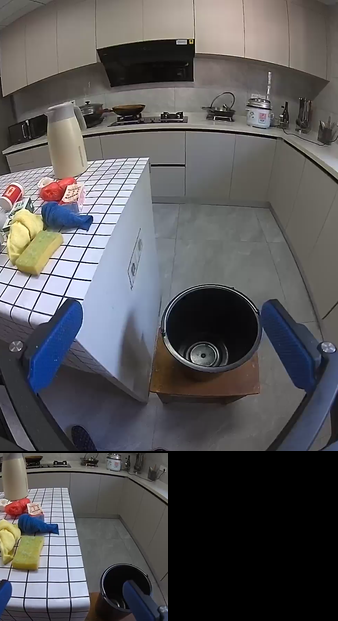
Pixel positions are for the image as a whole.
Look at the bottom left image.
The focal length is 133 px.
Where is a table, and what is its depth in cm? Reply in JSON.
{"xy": [48, 590], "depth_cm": 25.0}
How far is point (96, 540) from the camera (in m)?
1.694
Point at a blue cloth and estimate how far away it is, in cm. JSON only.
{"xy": [35, 524], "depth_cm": 36.6}
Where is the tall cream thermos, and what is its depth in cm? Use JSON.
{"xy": [14, 475], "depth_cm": 51.6}
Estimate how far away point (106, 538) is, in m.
1.717
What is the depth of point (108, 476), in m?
1.630
